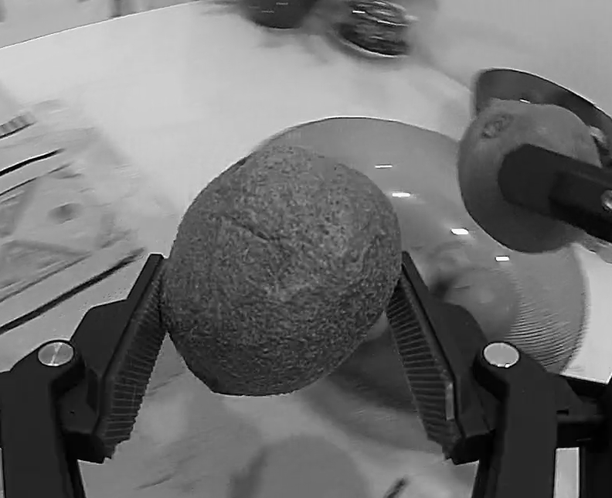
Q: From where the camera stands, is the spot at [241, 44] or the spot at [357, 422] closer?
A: The spot at [357, 422], by the look of it.
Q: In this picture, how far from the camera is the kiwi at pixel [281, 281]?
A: I'd estimate 9.2 centimetres.
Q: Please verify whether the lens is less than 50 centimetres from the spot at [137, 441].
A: yes
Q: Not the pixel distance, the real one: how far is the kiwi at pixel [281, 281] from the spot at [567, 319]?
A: Estimated: 29.2 centimetres.
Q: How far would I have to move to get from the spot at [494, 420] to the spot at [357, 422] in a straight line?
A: My estimate is 21.7 centimetres.
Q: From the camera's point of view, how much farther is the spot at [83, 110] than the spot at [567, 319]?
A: Roughly 12.7 centimetres.
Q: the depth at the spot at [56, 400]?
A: 7.0 centimetres, roughly.
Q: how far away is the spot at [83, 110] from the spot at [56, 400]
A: Around 44.0 centimetres.
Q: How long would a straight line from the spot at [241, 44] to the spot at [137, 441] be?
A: Approximately 54.2 centimetres.
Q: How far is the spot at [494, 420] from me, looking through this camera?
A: About 7.2 centimetres from the camera.
